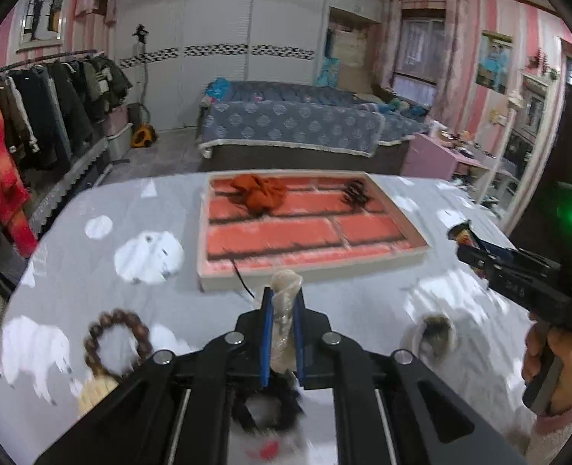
> Find the distance between point (204, 229) and the camera. Report lengths in centimetres. A rough figure will do.
31 cm
> Estimate depth: the cream scrunchie @ (285, 317). Report lengths in centimetres. A rough figure will do.
11 cm
> What distance is point (184, 273) from the camera at in centimetres? A rough figure will do.
28 cm
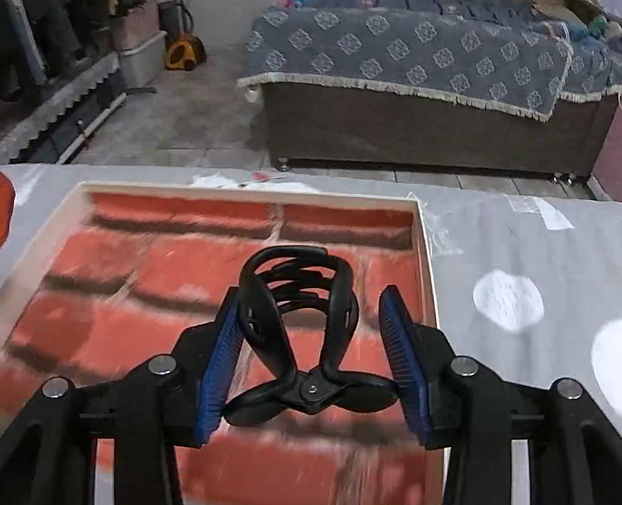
> Find the distance between the tray @ (421, 243) and the camera. Report lengths in centimetres. A rough figure will do.
27 cm
> Estimate depth: the table @ (576, 243). Report lengths in centimetres. A rough figure will do.
29 cm
> What distance is point (130, 122) from the camera at in centimetres? A rough figure will do.
205 cm
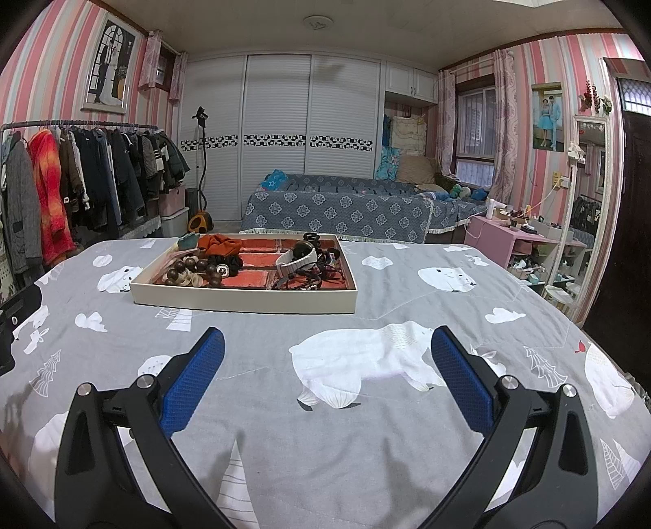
> Find the distance between the tray @ (243, 303) and the camera. Report lengths in centimetres. A rough figure will do.
31 cm
> Estimate depth: point (372, 126). Report lengths in centimetres. A rough figure will do.
327 cm
> What distance is point (394, 85) from the camera at in centimetres? A rough figure will do.
301 cm
